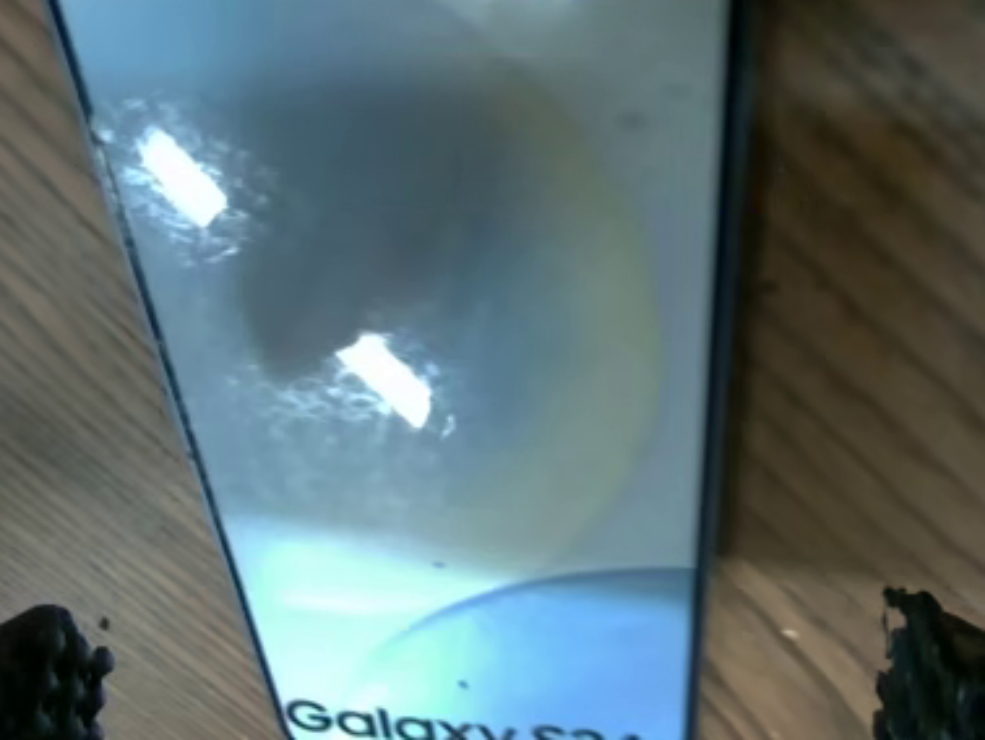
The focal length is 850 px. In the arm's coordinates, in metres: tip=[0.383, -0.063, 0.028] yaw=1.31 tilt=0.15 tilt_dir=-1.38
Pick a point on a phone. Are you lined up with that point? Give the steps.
Phone: at (407, 74)
Spot straight below the gripper: (514, 499)
Offset right in the picture ≈ -0.012 m
Offset up in the picture ≈ 0.057 m
Picture right, in the arm's axes = (cos(yaw), sin(yaw)) = (cos(1.31), sin(1.31)) = (0.258, 0.966)
Picture up, in the arm's axes = (-sin(yaw), cos(yaw)) = (-0.966, 0.258)
Move = offset right × picture right + offset up × picture up = -0.012 × (0.258, 0.966) + 0.057 × (-0.966, 0.258) = (-0.058, 0.003) m
Goal = tip + move = (0.383, -0.063) + (-0.058, 0.003) = (0.325, -0.060) m
Length of the move = √((-0.058)² + 0.003²) = 0.058 m
Lined up (within 0.02 m)? 0.058 ≥ 0.02, so no
